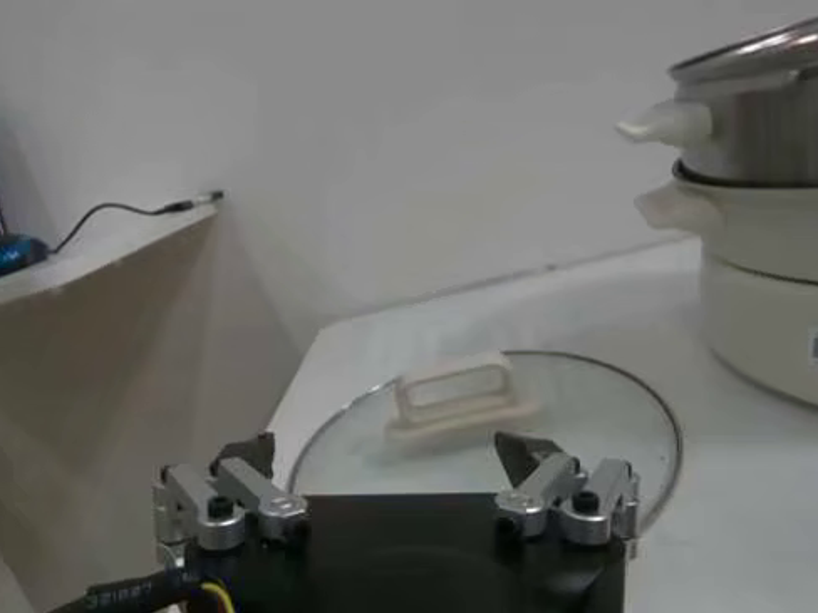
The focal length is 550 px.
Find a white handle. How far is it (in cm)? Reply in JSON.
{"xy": [674, 123], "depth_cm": 34.4}
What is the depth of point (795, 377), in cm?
33.4
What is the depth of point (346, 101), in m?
0.696
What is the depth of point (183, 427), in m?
0.913
